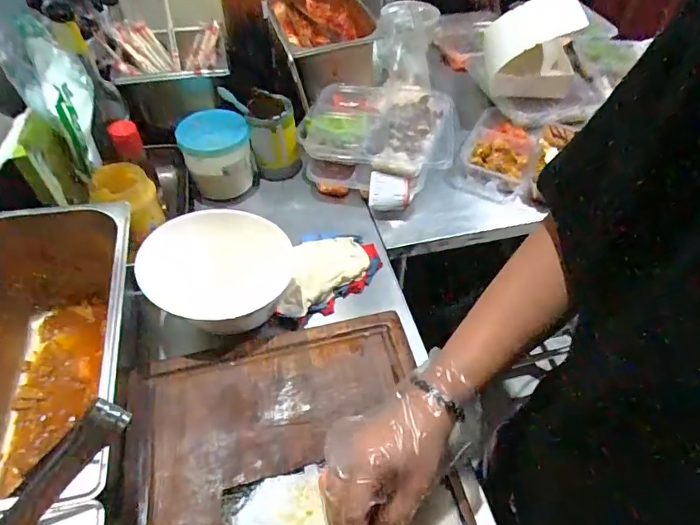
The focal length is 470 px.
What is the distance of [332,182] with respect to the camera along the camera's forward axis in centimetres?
72.3

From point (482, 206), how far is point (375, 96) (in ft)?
0.868

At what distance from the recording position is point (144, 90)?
2.272 feet

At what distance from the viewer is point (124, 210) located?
0.535 meters

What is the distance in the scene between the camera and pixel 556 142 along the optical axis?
2.516 ft

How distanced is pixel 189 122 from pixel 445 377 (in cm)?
52.9

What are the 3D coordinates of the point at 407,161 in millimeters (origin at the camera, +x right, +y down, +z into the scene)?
(86, -153, 706)

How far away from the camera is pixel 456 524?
40.6 centimetres

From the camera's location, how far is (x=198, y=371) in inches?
20.11

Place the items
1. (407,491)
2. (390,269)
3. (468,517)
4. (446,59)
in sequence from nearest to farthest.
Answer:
(407,491) < (468,517) < (390,269) < (446,59)

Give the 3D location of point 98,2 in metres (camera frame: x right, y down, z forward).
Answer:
(-0.430, -0.444, 0.801)

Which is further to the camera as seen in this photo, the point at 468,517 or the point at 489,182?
the point at 489,182

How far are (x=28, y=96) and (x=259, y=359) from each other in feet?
1.238

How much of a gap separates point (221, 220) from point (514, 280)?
1.192 feet

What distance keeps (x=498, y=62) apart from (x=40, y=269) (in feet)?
2.901

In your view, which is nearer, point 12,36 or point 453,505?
point 453,505

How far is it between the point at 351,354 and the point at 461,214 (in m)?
0.323

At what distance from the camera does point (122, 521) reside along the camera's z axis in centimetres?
41.0

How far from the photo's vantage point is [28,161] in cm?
50.2

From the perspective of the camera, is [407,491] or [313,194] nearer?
[407,491]

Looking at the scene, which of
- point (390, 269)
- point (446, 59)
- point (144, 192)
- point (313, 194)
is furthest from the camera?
point (446, 59)

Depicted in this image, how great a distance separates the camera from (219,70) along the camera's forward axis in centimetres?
70.9

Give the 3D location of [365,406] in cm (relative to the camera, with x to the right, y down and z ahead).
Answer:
(1.6, 15.0, 48.6)
